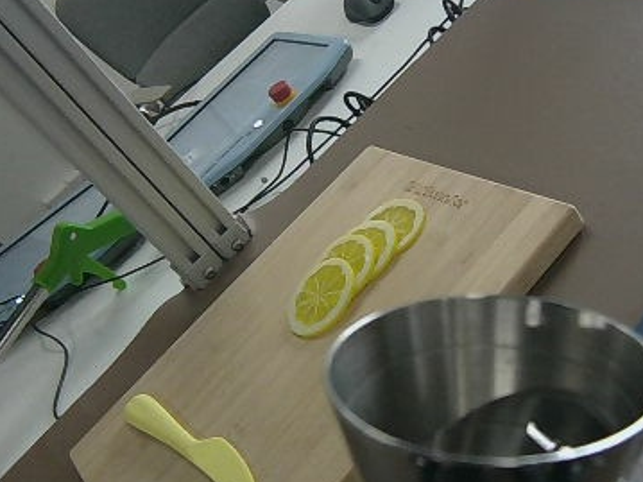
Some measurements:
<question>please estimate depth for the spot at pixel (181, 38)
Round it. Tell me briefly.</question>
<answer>About 210 cm from the camera.</answer>
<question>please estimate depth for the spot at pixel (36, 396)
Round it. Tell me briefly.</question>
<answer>About 97 cm from the camera.</answer>
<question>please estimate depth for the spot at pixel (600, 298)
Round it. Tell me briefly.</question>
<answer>About 46 cm from the camera.</answer>
